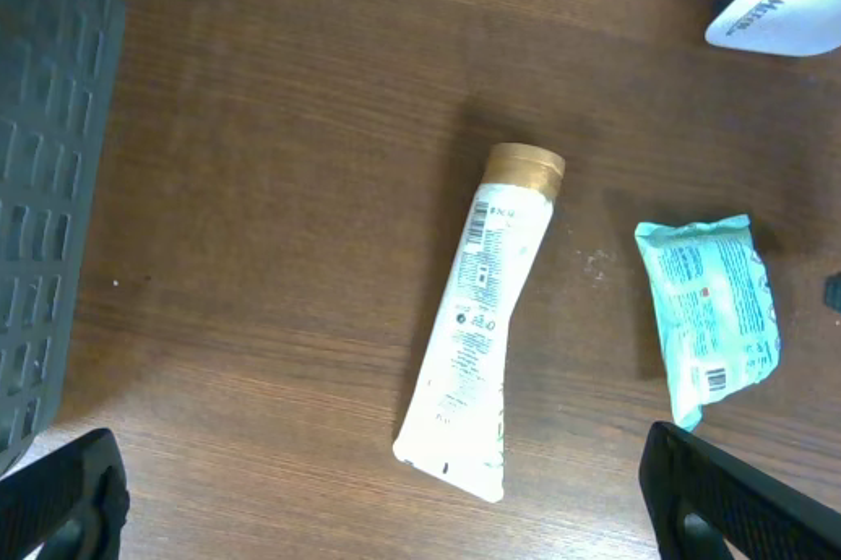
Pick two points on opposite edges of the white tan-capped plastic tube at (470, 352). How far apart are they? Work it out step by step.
Actual size ≈ 21.1 cm
Endpoints: (446, 481), (509, 144)
Apparent size = √((509 − 446)² + (481 − 144)²) = 343 px
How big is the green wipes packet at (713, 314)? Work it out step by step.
Actual size ≈ 10.7 cm
Endpoints: (695, 225), (730, 393)
Apparent size = √((730 − 695)² + (393 − 225)²) = 172 px
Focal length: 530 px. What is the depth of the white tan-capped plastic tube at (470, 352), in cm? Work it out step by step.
Distance from the camera = focal length × actual size ÷ apparent size = 530 × 21.1 ÷ 343 = 32.6 cm
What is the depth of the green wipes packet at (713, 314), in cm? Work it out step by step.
Distance from the camera = focal length × actual size ÷ apparent size = 530 × 10.7 ÷ 172 = 33.0 cm
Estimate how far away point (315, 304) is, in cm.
35.5
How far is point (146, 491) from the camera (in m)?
0.352
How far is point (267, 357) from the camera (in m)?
0.354
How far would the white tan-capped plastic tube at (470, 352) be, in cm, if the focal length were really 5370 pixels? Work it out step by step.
Distance from the camera = focal length × actual size ÷ apparent size = 5370 × 21.1 ÷ 343 = 330.3 cm
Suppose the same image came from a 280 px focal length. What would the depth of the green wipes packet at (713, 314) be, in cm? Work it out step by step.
Distance from the camera = focal length × actual size ÷ apparent size = 280 × 10.7 ÷ 172 = 17.4 cm
